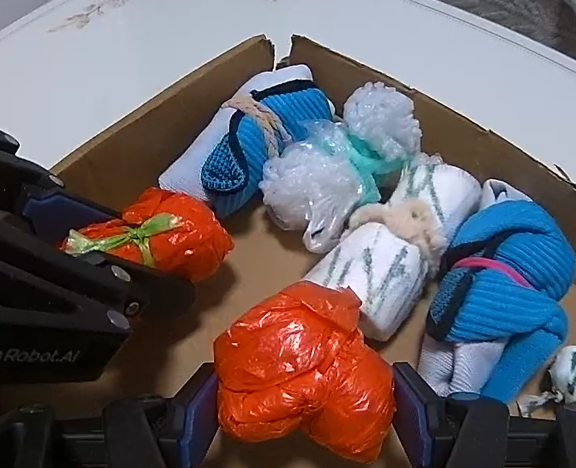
**what depth is the spot at pixel [233, 453] at
Options: 14.8 inches | 3.2 inches | 6.9 inches | 31.7 inches**
6.9 inches

**the depth at the spot at pixel [166, 431]?
Options: 3.5 inches | 1.1 inches | 2.0 inches | 6.3 inches**
3.5 inches

**What is the direct line distance between the spot at pixel [503, 50] and the spot at pixel [166, 431]?
Options: 7.8 inches | 13.6 inches**
13.6 inches

